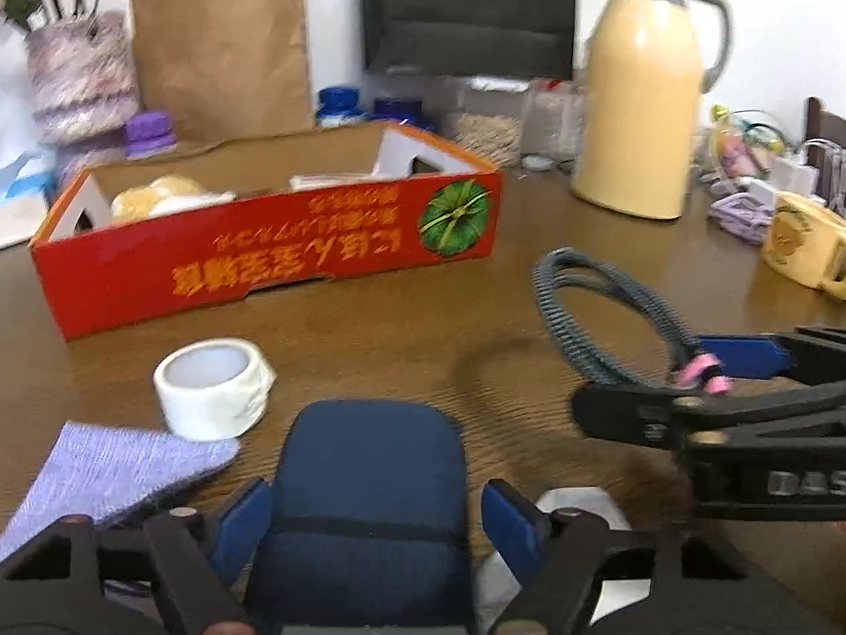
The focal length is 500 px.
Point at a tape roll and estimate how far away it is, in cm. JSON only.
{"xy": [213, 398], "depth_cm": 20.7}
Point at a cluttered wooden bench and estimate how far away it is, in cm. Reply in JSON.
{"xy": [401, 328], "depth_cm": 29.4}
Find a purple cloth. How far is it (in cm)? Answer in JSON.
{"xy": [113, 482], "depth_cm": 19.1}
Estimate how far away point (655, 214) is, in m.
0.470
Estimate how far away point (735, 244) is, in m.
0.445
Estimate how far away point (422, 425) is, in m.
0.182
